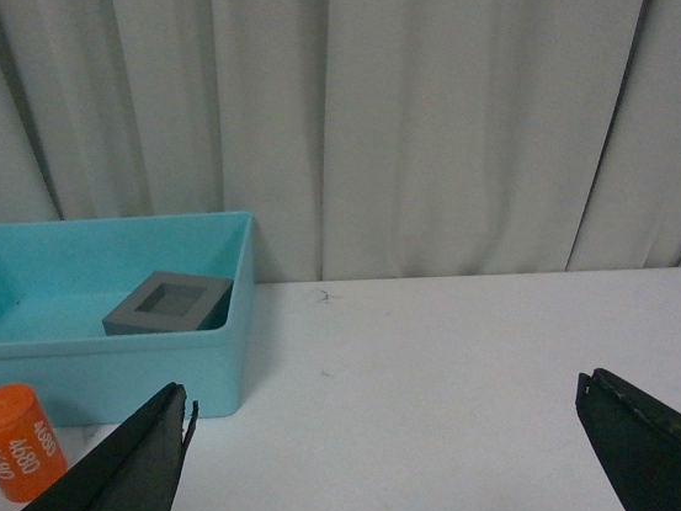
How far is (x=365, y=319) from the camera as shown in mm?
559

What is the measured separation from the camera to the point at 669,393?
0.46 m

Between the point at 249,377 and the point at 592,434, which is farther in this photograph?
the point at 249,377

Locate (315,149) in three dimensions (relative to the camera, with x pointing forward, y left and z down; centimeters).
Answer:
(54.9, 2.8, -11.7)

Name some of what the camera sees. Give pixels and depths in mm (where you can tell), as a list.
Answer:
- white tabletop (484, 383): 471 mm
- box (91, 370)

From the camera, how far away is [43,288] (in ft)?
1.94

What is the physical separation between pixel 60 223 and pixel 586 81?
0.59m

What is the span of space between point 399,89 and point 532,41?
13.9cm

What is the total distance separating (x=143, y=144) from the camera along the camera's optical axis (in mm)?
521

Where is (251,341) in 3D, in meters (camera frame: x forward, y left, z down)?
(0.522, 0.095, 0.093)

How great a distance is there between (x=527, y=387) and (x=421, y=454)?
139 millimetres

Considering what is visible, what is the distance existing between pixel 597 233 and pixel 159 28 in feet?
1.80

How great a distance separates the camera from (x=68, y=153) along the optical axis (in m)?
0.53

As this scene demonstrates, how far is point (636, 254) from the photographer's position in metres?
0.64

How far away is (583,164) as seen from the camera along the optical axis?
563mm

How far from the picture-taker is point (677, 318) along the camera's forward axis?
0.56 m

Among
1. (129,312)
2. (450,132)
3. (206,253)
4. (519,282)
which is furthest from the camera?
(519,282)

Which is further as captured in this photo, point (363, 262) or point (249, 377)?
point (363, 262)
